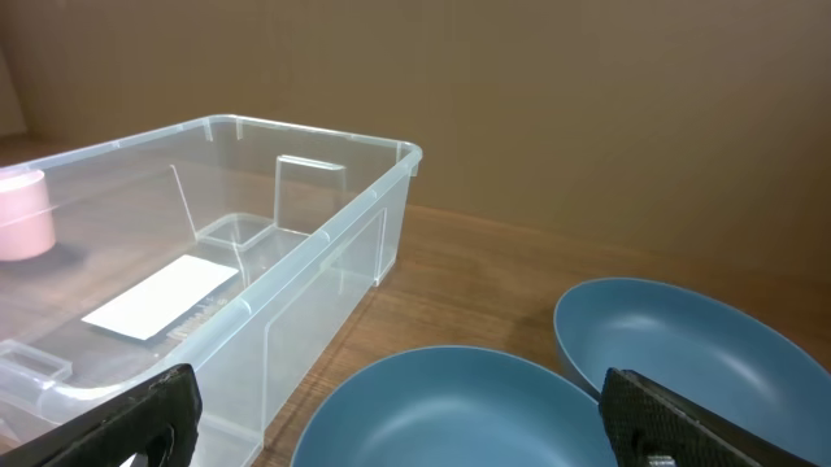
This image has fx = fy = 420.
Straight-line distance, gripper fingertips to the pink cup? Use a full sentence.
Measured at the fingertips, my distance to the pink cup is 381 mm.
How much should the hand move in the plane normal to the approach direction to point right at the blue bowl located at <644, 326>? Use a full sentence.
To center the blue bowl located at <644, 326> on the tool axis, the gripper moves 224 mm to the right and 180 mm down.
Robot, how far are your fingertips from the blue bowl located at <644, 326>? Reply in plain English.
Distance from the fingertips to the blue bowl located at <644, 326>: 389 mm.
